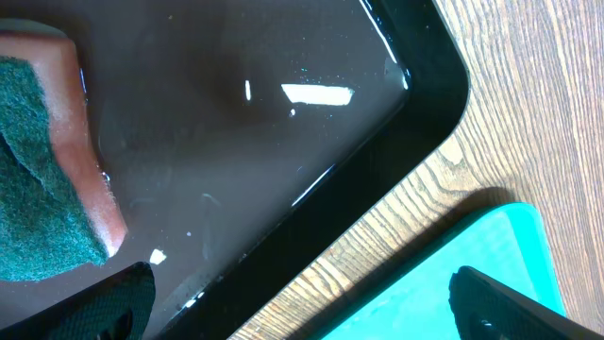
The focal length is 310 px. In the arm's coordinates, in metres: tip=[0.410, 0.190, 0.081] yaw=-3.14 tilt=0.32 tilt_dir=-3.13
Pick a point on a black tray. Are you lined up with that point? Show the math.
Black tray: at (282, 123)
Going straight down, the gripper lands at: (252, 168)
Offset right in the image ~ 0.017 m
Offset up in the image ~ 0.024 m
Image right, in the arm's axes = (cos(yaw), sin(yaw)) = (cos(-3.14), sin(-3.14)) = (-1.000, -0.002)
Image up, in the arm's axes = (-sin(yaw), cos(yaw)) = (0.002, -1.000)
Move = offset right * image right + offset up * image up = 0.017 * (-1.000, -0.002) + 0.024 * (0.002, -1.000) = (-0.017, -0.024) m
Target = tip + move = (0.410, 0.190) + (-0.017, -0.024) = (0.393, 0.166) m
Length of the move = sqrt((-0.017)**2 + (-0.024)**2) = 0.029 m
Lined up (within 0.02 m)? 0.029 >= 0.02, so no
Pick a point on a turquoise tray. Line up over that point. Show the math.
Turquoise tray: at (500, 247)
Going straight down, the gripper lands at: (252, 168)
Offset right in the image ~ 0.220 m
Offset up in the image ~ -0.111 m
Image right, in the arm's axes = (cos(yaw), sin(yaw)) = (cos(-3.14), sin(-3.14)) = (-1.000, -0.002)
Image up, in the arm's axes = (-sin(yaw), cos(yaw)) = (0.002, -1.000)
Move = offset right * image right + offset up * image up = 0.220 * (-1.000, -0.002) + (-0.111) * (0.002, -1.000) = (-0.220, 0.111) m
Target = tip + move = (0.410, 0.190) + (-0.220, 0.111) = (0.190, 0.301) m
Length of the move = sqrt((-0.220)**2 + 0.111**2) = 0.246 m
Lined up before moving (within 0.02 m)? 0.246 >= 0.02, so no
